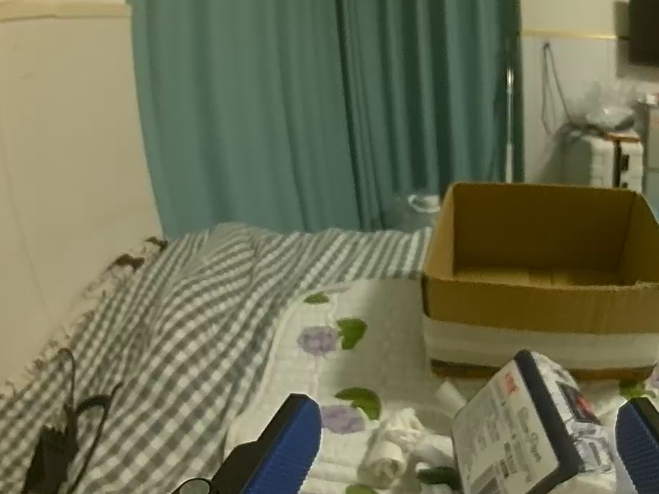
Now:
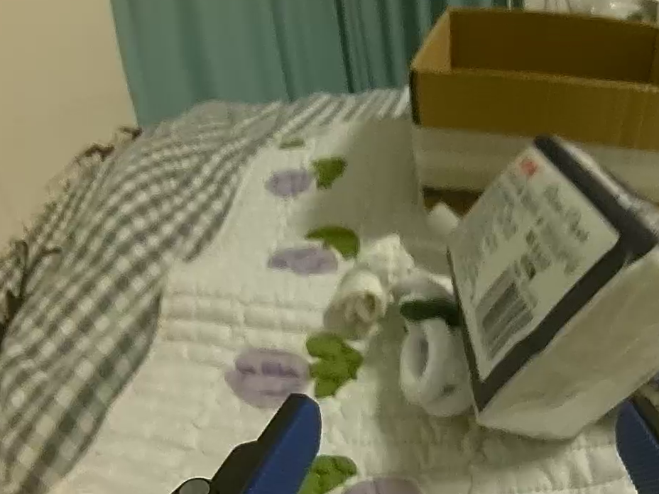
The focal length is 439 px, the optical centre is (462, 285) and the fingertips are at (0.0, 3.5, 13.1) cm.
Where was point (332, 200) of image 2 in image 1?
[356, 362]
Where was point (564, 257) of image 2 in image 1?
[526, 469]
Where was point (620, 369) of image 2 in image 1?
out of view
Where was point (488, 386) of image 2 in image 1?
out of view
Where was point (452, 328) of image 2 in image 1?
[454, 491]
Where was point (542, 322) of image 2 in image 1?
out of view
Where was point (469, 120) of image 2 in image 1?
[468, 317]
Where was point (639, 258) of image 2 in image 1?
[568, 478]
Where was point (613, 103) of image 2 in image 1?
[582, 304]
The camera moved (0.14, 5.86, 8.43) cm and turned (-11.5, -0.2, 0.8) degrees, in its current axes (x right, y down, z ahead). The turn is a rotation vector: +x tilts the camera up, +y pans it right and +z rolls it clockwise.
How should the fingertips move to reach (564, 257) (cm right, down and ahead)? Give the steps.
In image 1: (526, 469)
Lens distortion: too large to triangulate
Depth ≈ 13.6 cm
Right of the camera = (x − centre x) × depth ÷ focal length = (564 − 462) × 13.6 ÷ 439 = 3.2 cm
Down from the camera = (y − centre y) × depth ÷ focal length = (257 − 285) × 13.6 ÷ 439 = -0.9 cm
Offset = (right, down, depth) − fingertips = (3.2, -0.9, 13.6) − (0.0, 3.5, 13.1) = (3.2, -4.4, 0.5) cm
Between the fingers? no
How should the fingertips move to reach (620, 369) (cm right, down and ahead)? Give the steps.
In image 1: out of view, so can't triangulate
Depth ≈ 13.1 cm
Right of the camera ≈ 5.0 cm
Down from the camera ≈ 2.7 cm
Offset = (right, down, depth) − fingertips = (5.0, 2.7, 13.1) − (0.0, 3.5, 13.1) = (5.0, -0.8, 0.0) cm
Between the fingers? no
